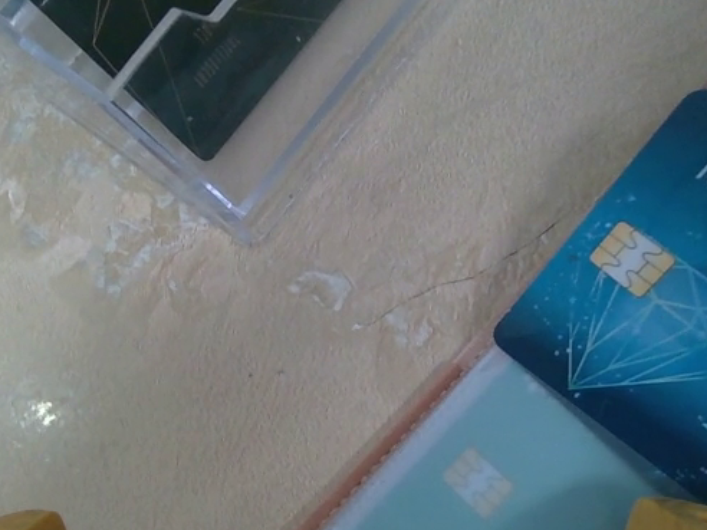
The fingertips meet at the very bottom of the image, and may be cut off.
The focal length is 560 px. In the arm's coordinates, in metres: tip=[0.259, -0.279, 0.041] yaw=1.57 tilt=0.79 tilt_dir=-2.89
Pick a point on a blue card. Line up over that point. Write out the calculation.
Blue card: at (660, 321)
Where the gripper would land: (363, 523)
Error right in the image ≈ 0.054 m
Error up in the image ≈ 0.033 m
Image right, in the arm's axes = (cos(yaw), sin(yaw)) = (cos(1.57), sin(1.57)) = (0.001, 1.000)
Image up, in the arm's axes = (-sin(yaw), cos(yaw)) = (-1.000, 0.001)
Move = error right × image right + error up × image up = 0.054 × (0.001, 1.000) + 0.033 × (-1.000, 0.001) = (-0.033, 0.054) m
Target = tip + move = (0.259, -0.279) + (-0.033, 0.054) = (0.226, -0.225) m
Length of the move = √((-0.033)² + 0.054²) = 0.063 m
Lined up to begin with (within 0.02 m)? 0.063 ≥ 0.02, so no
